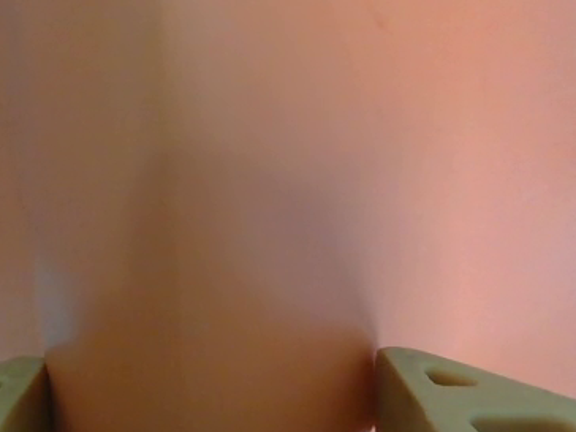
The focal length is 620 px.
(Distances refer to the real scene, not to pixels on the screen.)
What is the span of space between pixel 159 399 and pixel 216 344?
1.0cm

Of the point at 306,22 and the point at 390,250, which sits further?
the point at 390,250

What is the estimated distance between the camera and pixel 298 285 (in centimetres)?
9.3

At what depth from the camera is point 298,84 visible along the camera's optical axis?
0.093 meters

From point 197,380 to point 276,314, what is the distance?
15 millimetres

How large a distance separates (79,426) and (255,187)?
0.138 ft

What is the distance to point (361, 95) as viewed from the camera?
0.108m

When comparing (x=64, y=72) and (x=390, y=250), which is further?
(x=390, y=250)

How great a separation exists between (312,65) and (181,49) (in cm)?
2.5

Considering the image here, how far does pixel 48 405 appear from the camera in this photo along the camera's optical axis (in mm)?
88

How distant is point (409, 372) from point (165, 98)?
0.048m

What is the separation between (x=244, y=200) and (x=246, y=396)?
2.7 centimetres

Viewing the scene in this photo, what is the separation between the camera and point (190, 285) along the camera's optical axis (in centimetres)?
8.2

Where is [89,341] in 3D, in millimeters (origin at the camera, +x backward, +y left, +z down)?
(-84, 27, 17)

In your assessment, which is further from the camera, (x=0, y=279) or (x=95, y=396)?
(x=0, y=279)

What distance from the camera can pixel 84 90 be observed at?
79 mm

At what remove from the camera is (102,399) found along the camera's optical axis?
0.277 feet

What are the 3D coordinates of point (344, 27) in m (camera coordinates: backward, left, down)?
(-0.103, -0.009, -0.032)

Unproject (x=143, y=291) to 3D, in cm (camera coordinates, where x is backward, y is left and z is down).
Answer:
(-8.1, 1.9, 1.0)

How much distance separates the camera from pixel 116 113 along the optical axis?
7.8cm

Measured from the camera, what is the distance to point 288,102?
92 millimetres
